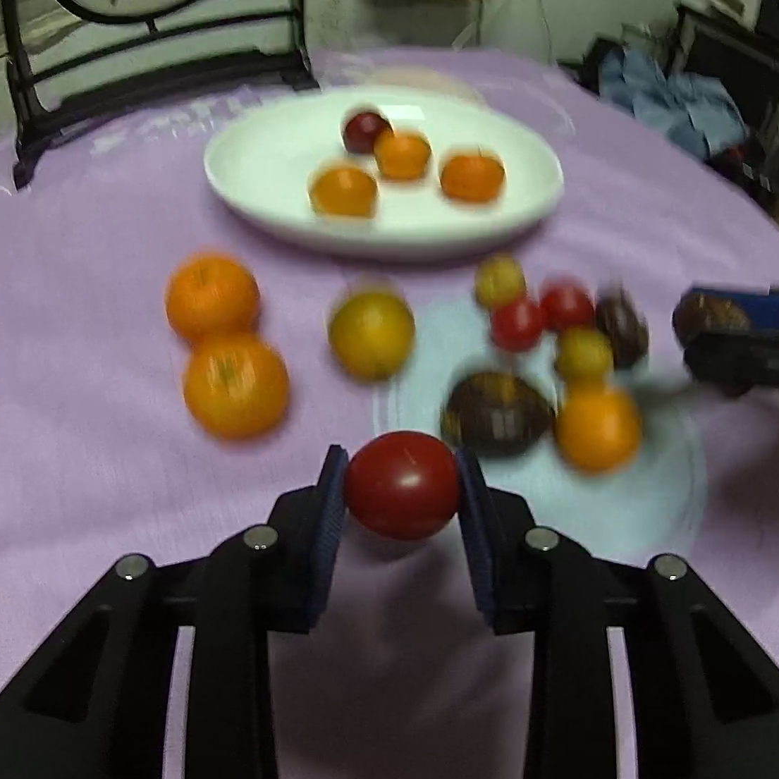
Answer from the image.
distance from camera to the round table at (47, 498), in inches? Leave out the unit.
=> 5.1
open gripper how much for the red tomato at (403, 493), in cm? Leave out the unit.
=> 2.9
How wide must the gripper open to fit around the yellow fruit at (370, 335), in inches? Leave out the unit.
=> 1.4
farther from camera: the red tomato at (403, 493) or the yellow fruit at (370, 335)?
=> yellow fruit
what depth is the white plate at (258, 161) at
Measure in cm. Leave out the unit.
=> 29.9
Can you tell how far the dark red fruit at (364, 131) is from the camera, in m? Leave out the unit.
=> 0.298
